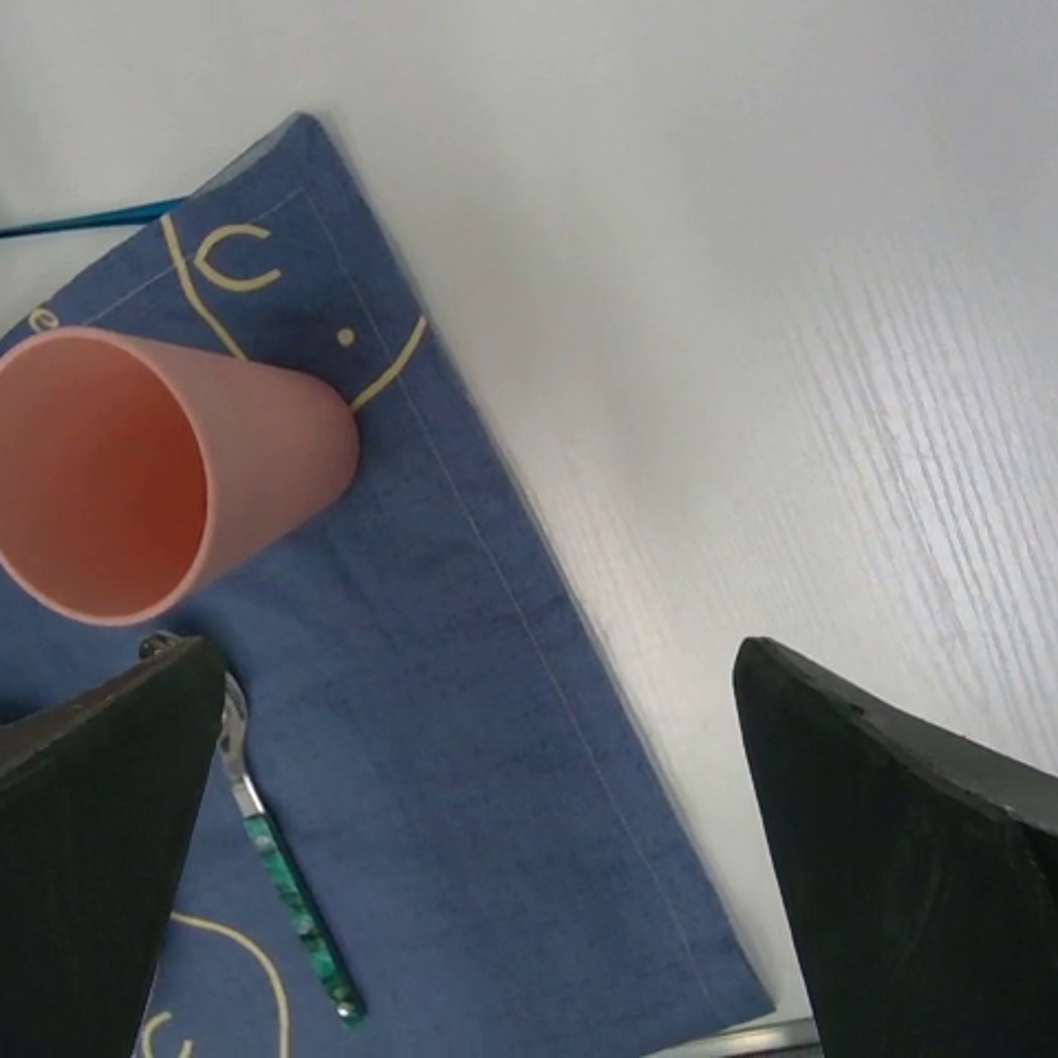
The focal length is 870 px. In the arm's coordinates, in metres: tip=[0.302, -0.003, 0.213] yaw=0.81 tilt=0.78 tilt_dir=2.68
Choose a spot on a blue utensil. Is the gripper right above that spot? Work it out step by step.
Blue utensil: at (137, 214)
Going straight down, the gripper lands at: (623, 521)
Offset right in the picture ≈ -0.213 m
Offset up in the picture ≈ 0.125 m
Picture right, in the arm's axes = (cos(yaw), sin(yaw)) = (cos(0.81), sin(0.81)) = (0.689, 0.724)
Picture up, in the arm's axes = (-sin(yaw), cos(yaw)) = (-0.724, 0.689)
Move = offset right · picture right + offset up · picture up = -0.213 · (0.689, 0.724) + 0.125 · (-0.724, 0.689) = (-0.237, -0.068) m
New position = tip + move = (0.302, -0.003) + (-0.237, -0.068) = (0.065, -0.071) m
Length of the move = √((-0.237)² + (-0.068)²) = 0.247 m
Lined up (within 0.02 m)? 0.247 ≥ 0.02, so no
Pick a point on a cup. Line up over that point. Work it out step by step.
Cup: at (133, 463)
Going straight down, the gripper lands at: (623, 521)
Offset right in the picture ≈ -0.172 m
Offset up in the picture ≈ 0.021 m
Picture right, in the arm's axes = (cos(yaw), sin(yaw)) = (cos(0.81), sin(0.81)) = (0.689, 0.724)
Picture up, in the arm's axes = (-sin(yaw), cos(yaw)) = (-0.724, 0.689)
Move = offset right · picture right + offset up · picture up = -0.172 · (0.689, 0.724) + 0.021 · (-0.724, 0.689) = (-0.134, -0.110) m
New position = tip + move = (0.302, -0.003) + (-0.134, -0.110) = (0.168, -0.113) m
Length of the move = √((-0.134)² + (-0.110)²) = 0.173 m
Already lined up (within 0.02 m)? 0.173 ≥ 0.02, so no
